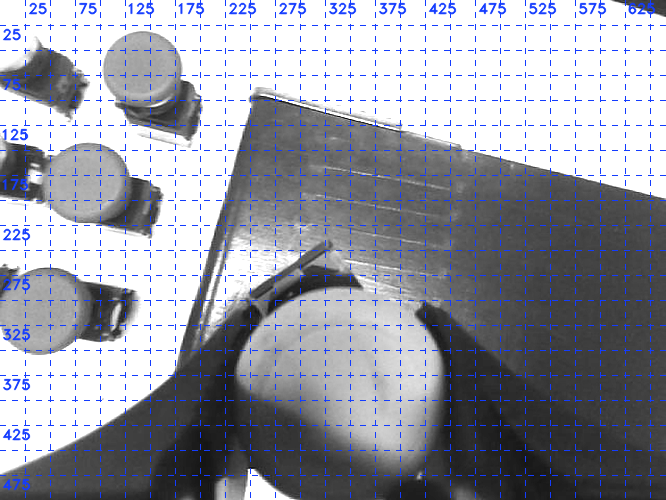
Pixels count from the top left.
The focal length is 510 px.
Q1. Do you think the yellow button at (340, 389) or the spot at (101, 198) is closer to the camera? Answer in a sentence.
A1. Depth-wise, of the yellow button at (340, 389) and the spot at (101, 198), the nearer is the yellow button at (340, 389).

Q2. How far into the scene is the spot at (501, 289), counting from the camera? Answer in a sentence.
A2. The image puts the spot at (501, 289) at a depth of 256 mm.

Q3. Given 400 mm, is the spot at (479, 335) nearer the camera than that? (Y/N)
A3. Y

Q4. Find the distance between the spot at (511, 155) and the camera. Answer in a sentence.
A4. The distance between the lens and the spot at (511, 155) is 342 mm.

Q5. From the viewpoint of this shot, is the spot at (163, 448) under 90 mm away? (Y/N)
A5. Y

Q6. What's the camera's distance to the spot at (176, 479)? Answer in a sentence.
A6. From the lens, the spot at (176, 479) is about 65 mm away.

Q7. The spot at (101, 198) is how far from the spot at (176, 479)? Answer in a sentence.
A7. Between the spot at (176, 479) and the spot at (101, 198), the distance is 197 mm.

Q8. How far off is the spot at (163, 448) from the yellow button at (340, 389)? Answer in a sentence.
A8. A string stretched from the yellow button at (340, 389) to the spot at (163, 448) would measure 34 mm.

